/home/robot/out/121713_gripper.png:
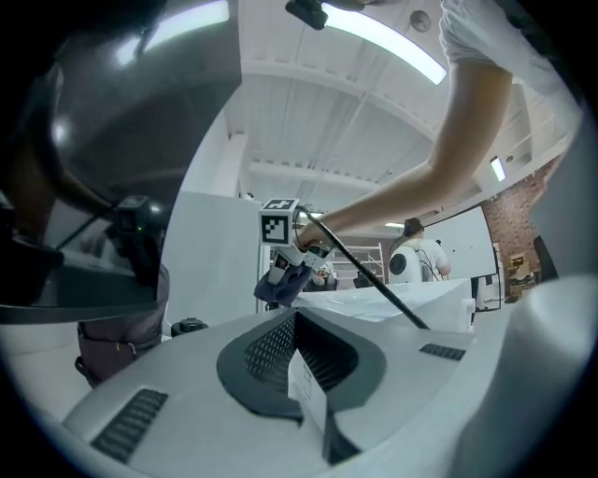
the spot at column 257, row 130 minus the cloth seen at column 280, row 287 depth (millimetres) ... 1333
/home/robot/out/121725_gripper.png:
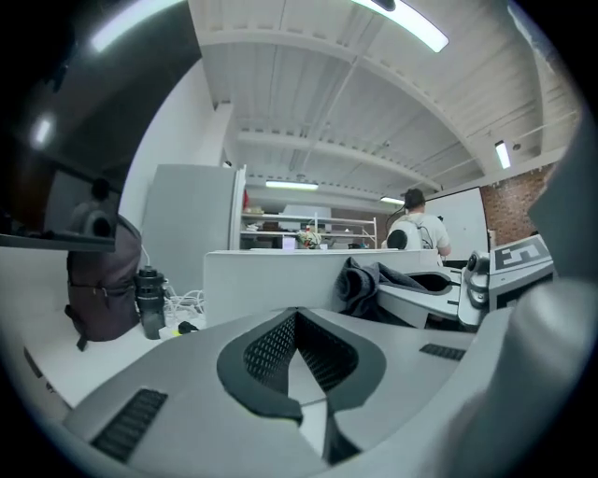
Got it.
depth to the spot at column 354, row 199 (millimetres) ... 4138
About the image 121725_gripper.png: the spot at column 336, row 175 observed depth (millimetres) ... 3451
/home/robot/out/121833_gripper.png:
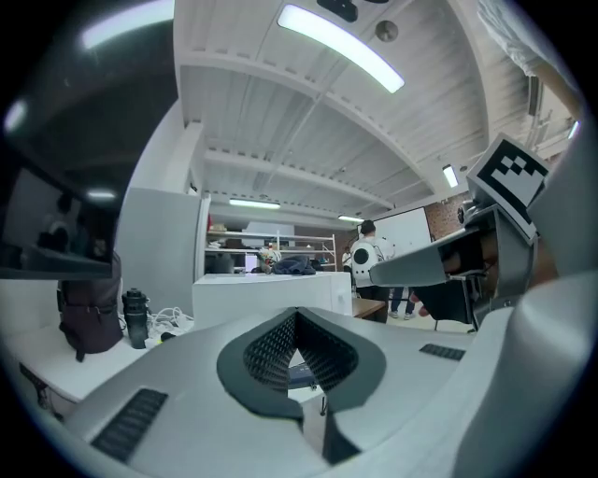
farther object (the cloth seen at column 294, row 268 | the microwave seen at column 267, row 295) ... cloth
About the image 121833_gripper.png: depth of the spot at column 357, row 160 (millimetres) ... 2473
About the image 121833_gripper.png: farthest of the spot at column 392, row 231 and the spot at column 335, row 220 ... spot at column 335, row 220
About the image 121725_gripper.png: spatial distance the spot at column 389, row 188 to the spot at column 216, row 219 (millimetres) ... 4760
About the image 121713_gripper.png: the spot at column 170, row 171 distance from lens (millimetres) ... 173
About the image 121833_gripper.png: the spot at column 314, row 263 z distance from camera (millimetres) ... 3099
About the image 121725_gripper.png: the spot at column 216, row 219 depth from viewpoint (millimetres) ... 697
